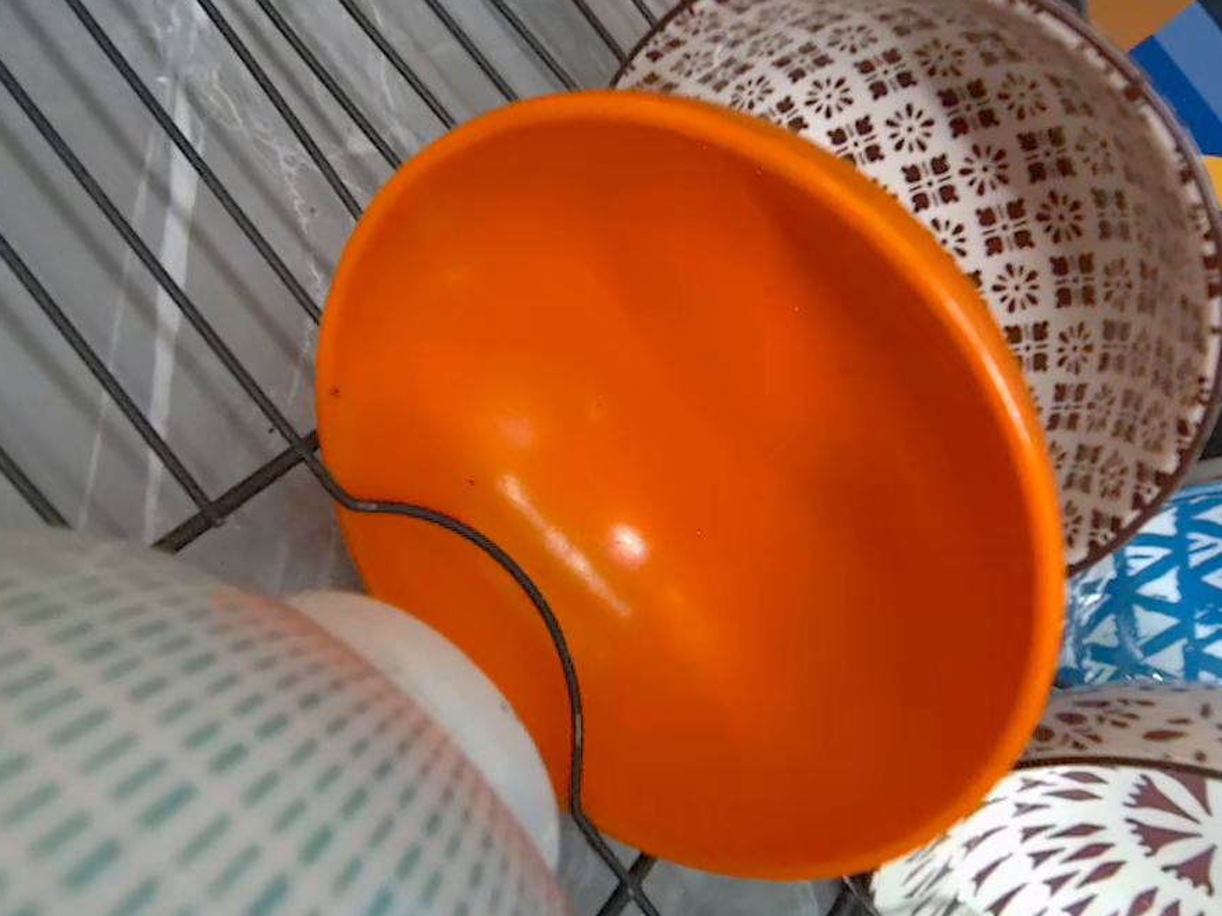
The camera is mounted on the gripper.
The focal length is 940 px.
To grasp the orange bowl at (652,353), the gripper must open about 0.104 metres.
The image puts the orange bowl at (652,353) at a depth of 0.140 metres.
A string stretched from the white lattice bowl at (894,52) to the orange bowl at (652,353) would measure 0.062 metres.
